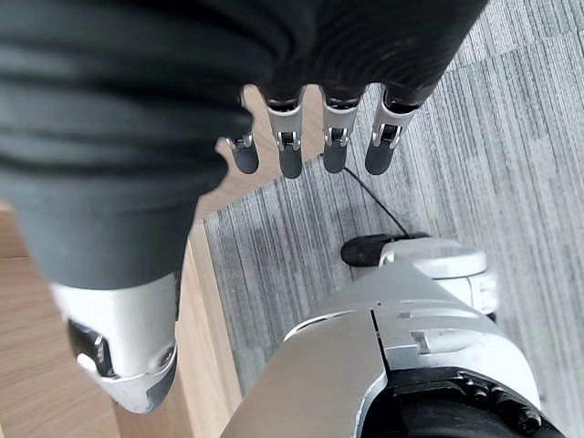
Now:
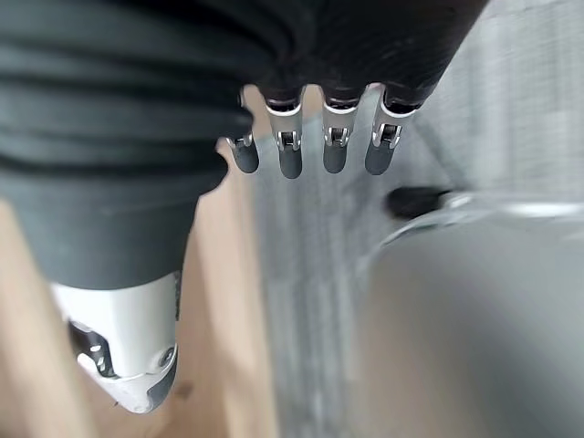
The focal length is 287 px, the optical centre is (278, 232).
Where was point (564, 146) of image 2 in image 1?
[489, 185]
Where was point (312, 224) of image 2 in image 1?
[280, 281]
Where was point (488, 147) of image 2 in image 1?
[424, 194]
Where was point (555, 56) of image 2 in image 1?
[464, 111]
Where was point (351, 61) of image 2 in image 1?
on the gripper
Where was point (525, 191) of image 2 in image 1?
[465, 229]
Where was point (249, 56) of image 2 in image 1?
on the gripper
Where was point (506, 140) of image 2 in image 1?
[438, 186]
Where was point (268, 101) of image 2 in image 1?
on the gripper
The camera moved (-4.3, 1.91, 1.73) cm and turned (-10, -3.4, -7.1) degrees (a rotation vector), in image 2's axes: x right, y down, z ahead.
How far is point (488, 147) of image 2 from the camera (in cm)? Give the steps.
In image 1: (424, 194)
Lens distortion: small
Without the rotation = (424, 194) rotated by (10, 3.4, 7.1) degrees = (459, 160)
Shift in x = 459 - 488 = -29 px
Pixels from centre = 459 - 278 = 181 px
Depth = (focal length * move right - pixels from centre * move ahead) / shift = (287 * (-4.3) - 181 * 1.73) / (-29) = (-1234.1 - 313.13) / (-29) = -1547.23 / (-29) = 53.4 cm
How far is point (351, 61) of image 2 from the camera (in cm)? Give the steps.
In image 1: it moves with the camera, so can't triangulate
Depth by eye ≈ 6.9 cm
